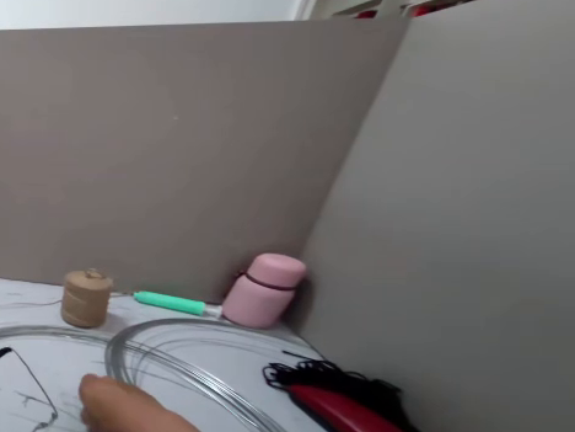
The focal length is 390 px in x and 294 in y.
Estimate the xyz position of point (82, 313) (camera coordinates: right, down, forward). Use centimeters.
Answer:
(-24.2, 21.2, 63.1)

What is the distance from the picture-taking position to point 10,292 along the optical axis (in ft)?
2.224

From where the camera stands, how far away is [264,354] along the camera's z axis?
29.86 inches

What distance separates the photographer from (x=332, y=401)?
64.0 centimetres

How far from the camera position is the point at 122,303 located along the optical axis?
786mm

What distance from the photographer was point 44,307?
0.658 m

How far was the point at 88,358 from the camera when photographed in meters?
0.559

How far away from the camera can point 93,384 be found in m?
0.425

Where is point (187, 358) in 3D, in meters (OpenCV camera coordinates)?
(-0.095, 0.279, 0.661)

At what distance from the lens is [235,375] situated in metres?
0.665

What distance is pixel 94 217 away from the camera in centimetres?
102.6
